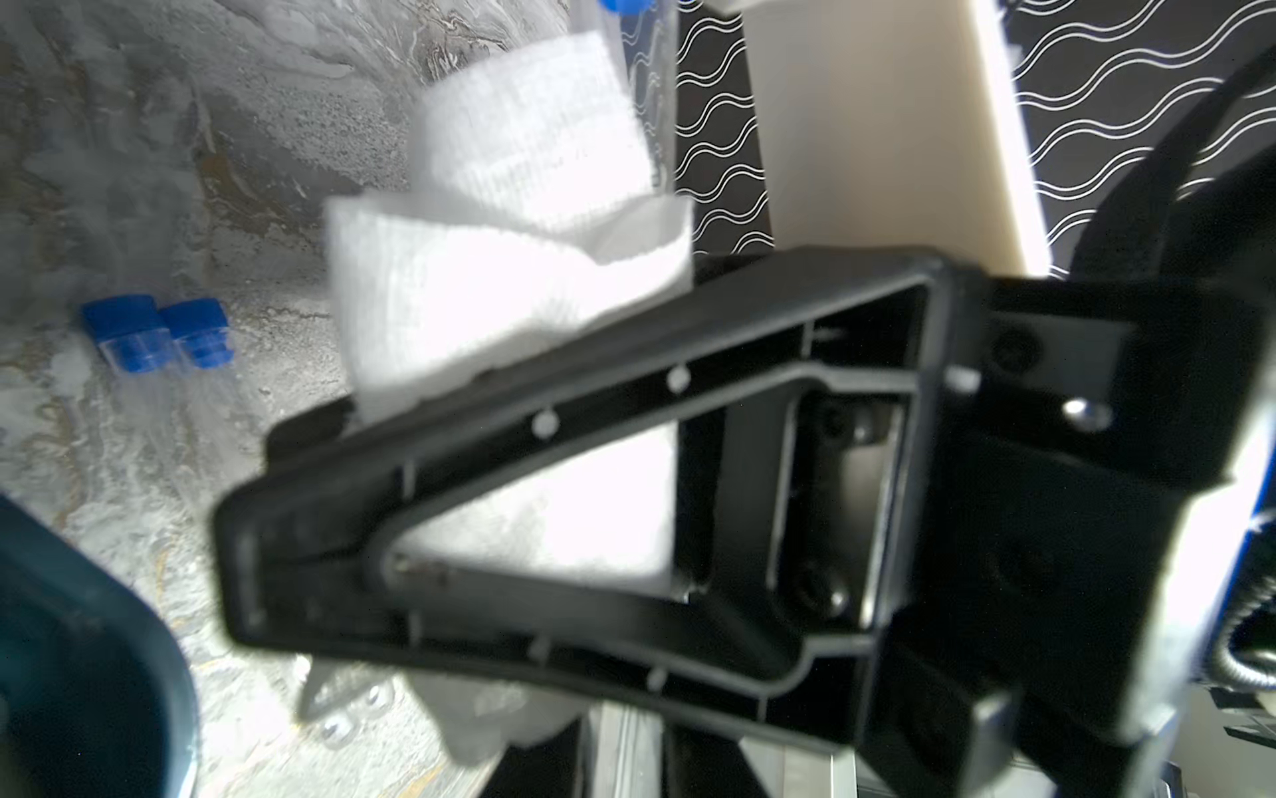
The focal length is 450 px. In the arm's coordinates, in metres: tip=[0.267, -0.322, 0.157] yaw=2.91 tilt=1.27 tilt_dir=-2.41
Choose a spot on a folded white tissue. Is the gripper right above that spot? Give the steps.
Folded white tissue: pixel (512, 276)
Spot straight below the gripper: (272, 619)
Error right in the picture ≈ -0.059 m, after correcting for the viewing angle (in raw pixels, the point is right of the landing spot)
Error up in the picture ≈ 0.042 m
Picture right, in the arm's axes = (cos(yaw), sin(yaw)) = (cos(2.91), sin(2.91)) = (-0.973, 0.230)
Picture up, in the arm's axes = (-sin(yaw), cos(yaw)) = (-0.230, -0.973)
Move = error right × picture right + error up × picture up = -0.059 × (-0.973, 0.230) + 0.042 × (-0.230, -0.973) = (0.048, -0.054) m
Target = tip + move = (0.267, -0.322) + (0.048, -0.054) = (0.315, -0.376) m
Length of the move = √(0.048² + (-0.054)²) = 0.072 m
Lined up (within 0.02 m)? 0.072 ≥ 0.02, so no
